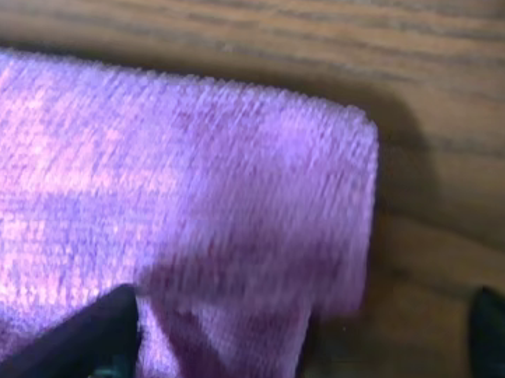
For the lilac terry cloth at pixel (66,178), give the up-or-down offset from the gripper's boresight in the wrist image.
Options: 0.9 inches up | 0.9 inches down
Answer:
0.9 inches up
By how much should the gripper move forward to bring its tips level with the lilac terry cloth? (Unit: inches)
Answer:
0.8 inches
sideways offset the lilac terry cloth vs gripper
Options: 2.1 inches right | 2.1 inches left
Answer:
2.1 inches left
